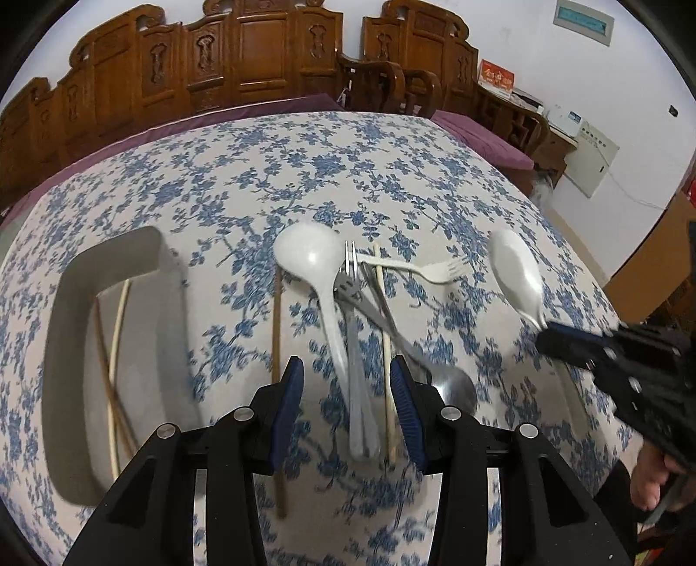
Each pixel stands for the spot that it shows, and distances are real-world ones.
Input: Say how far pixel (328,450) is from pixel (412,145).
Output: Approximately 50.6 centimeters
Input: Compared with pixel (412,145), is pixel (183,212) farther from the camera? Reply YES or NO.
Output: NO
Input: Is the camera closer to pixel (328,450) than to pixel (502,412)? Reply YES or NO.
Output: YES
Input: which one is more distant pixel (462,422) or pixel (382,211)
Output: Pixel (382,211)
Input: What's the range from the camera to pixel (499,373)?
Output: Approximately 19.8 centimeters
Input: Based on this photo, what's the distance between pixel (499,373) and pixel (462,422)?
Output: Approximately 16.2 centimeters
